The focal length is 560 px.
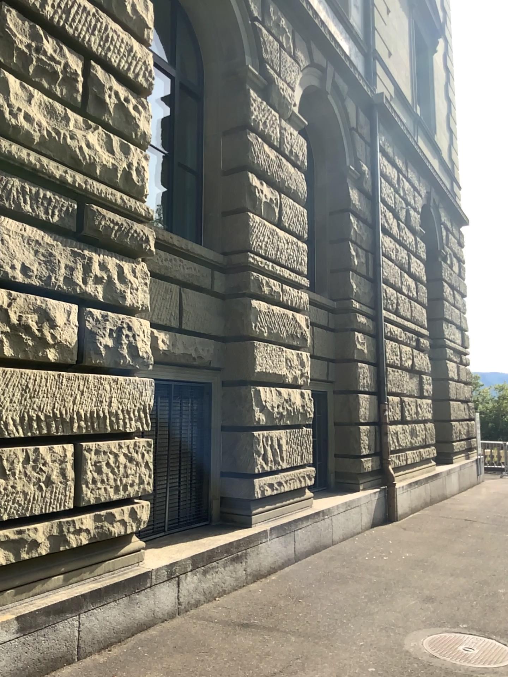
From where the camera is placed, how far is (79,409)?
4090mm

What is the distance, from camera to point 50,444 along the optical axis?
3850 millimetres

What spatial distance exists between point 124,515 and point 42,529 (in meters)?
0.79

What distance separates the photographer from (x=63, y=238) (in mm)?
4172

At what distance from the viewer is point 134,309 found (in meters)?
4.80

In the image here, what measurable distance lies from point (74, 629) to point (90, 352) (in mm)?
1904

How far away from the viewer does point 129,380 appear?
4598 mm

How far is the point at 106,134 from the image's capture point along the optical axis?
4742 millimetres

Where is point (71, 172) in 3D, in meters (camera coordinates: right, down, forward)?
(-1.40, -1.23, 4.32)

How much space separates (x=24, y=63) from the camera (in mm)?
4012

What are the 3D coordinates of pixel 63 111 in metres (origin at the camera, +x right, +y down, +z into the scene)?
(-1.45, -1.68, 4.28)

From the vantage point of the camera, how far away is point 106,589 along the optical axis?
13.1ft

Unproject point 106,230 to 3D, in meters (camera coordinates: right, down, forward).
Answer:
(-1.20, -0.82, 4.57)

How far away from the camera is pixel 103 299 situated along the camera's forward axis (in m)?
4.45
